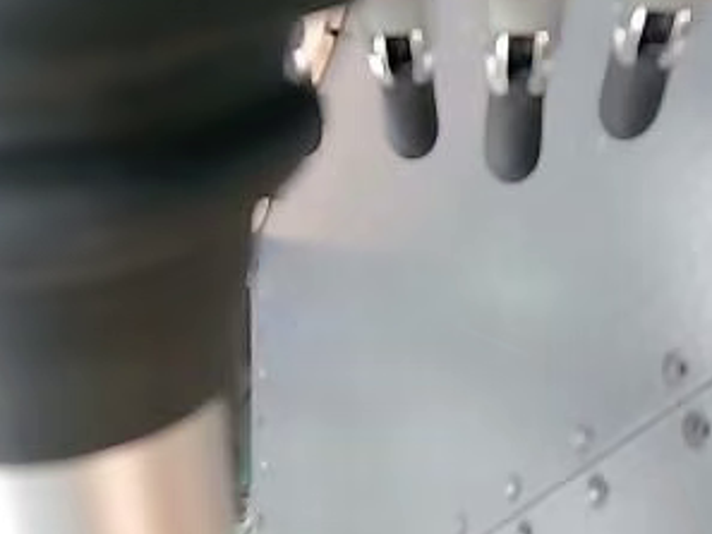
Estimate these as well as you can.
Input: Which one is more in the foreground, the surface at (425, 214) or the surface at (39, 252)?
Output: the surface at (39, 252)
Input: Estimate how far from the lens the surface at (643, 290) is.
Output: 21.3 cm
Input: How far does the camera sit from the surface at (157, 379)?
Output: 6.3 cm
Input: Ranking the surface at (382, 259) and the surface at (5, 132) by distance from the camera, which comes out farther?
Output: the surface at (382, 259)
Input: What's the spatial distance between the surface at (106, 10) and the surface at (382, 259)?
Output: 37.0 cm
Input: Report the depth value at the surface at (106, 10).
Output: 5.0 cm
